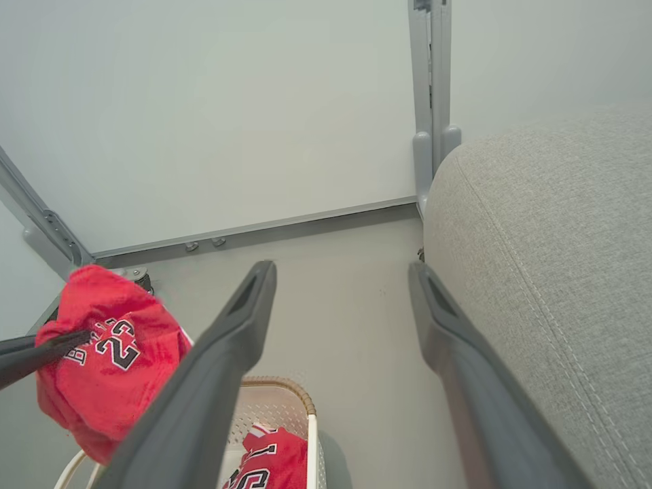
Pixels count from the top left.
Operator: I need to know: is the spot at (572, 403) nearer the camera than the spot at (351, 280) is? (Y/N)
Robot: Y
Operator: Distance of the spot at (108, 53) from the lens, in cm?
Robot: 64.0 centimetres
Operator: Say whether the spot at (49, 268) is located less than 180 centimetres from the camera that shot this. (Y/N)
Robot: Y
